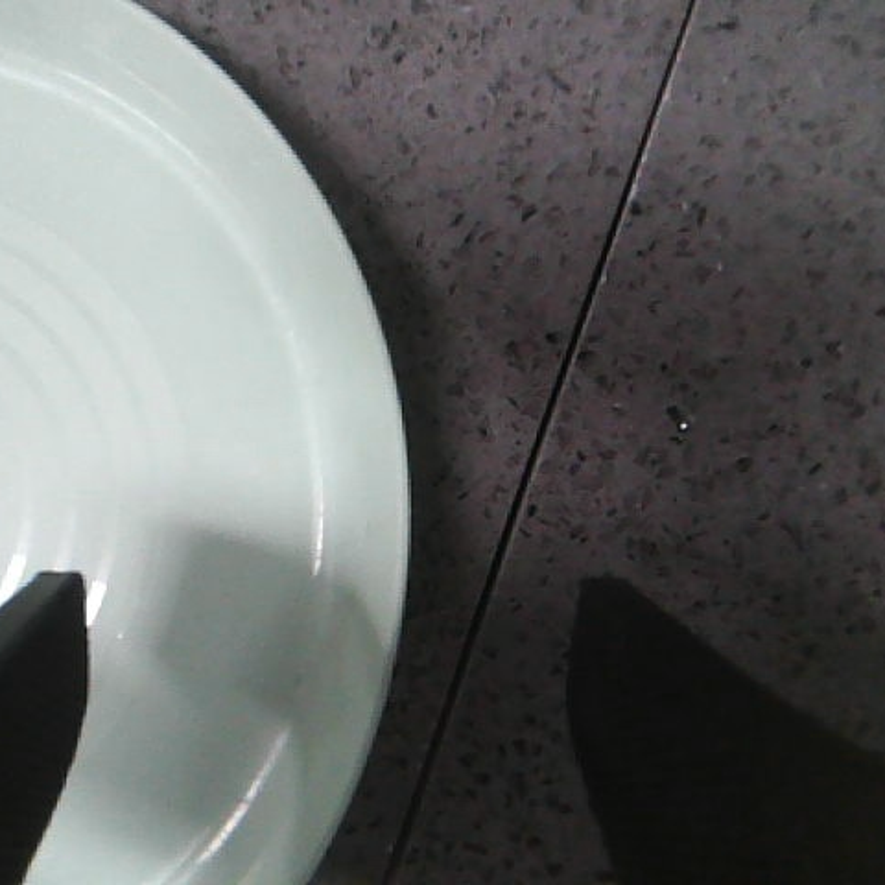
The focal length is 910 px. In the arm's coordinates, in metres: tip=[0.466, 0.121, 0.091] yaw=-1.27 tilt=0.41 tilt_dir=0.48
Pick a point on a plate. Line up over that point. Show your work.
Plate: pixel (65, 330)
Going straight down, the gripper lands at: (338, 595)
Gap right in the image ≈ -0.049 m
Gap up in the image ≈ 0.045 m
Image right, in the arm's axes = (cos(yaw), sin(yaw)) = (cos(-1.27), sin(-1.27)) = (0.296, -0.955)
Image up, in the arm's axes = (-sin(yaw), cos(yaw)) = (0.955, 0.296)
Move = gap right × image right + gap up × image up = -0.049 × (0.296, -0.955) + 0.045 × (0.955, 0.296) = (0.028, 0.060) m
New position = tip + move = (0.466, 0.121) + (0.028, 0.060) = (0.494, 0.181) m
Distance to move = √(0.028² + 0.060²) = 0.066 m
Lined up already (within 0.02 m)? 0.066 ≥ 0.02, so no
